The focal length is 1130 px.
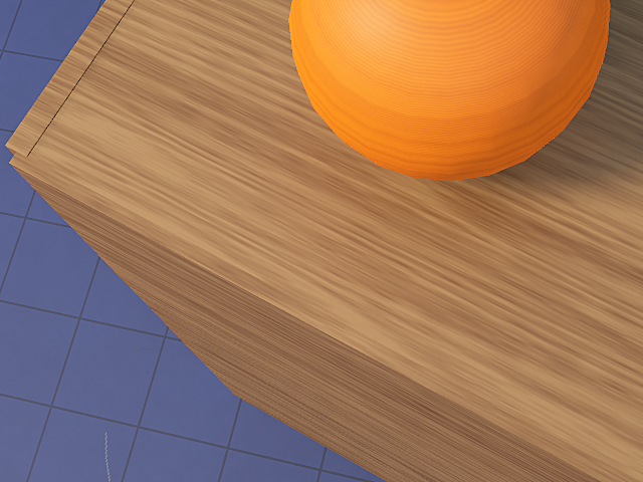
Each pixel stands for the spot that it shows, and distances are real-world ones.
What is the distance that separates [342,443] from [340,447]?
24mm

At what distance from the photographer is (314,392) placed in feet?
1.262

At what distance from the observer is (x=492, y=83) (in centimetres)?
22.6

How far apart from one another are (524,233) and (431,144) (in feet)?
0.155

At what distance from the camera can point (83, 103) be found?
0.980 ft

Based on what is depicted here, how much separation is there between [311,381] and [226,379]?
0.533 feet

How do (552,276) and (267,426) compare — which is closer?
(552,276)

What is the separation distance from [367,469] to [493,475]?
22.2cm

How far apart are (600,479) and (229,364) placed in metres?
0.224

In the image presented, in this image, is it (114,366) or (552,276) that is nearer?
(552,276)

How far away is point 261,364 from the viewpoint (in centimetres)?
39.4

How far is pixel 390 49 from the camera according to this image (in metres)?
0.226

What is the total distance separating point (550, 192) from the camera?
274 mm

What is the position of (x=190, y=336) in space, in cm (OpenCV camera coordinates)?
(-5.1, 3.7, 44.0)

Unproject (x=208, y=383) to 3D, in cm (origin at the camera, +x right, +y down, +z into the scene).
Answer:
(-5.8, 7.3, 58.0)

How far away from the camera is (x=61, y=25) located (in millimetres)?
663

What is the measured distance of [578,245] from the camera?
26.9 cm

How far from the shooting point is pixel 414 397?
0.932 ft

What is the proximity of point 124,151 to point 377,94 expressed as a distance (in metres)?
0.087

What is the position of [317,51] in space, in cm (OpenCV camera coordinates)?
(-0.1, -4.0, 23.8)
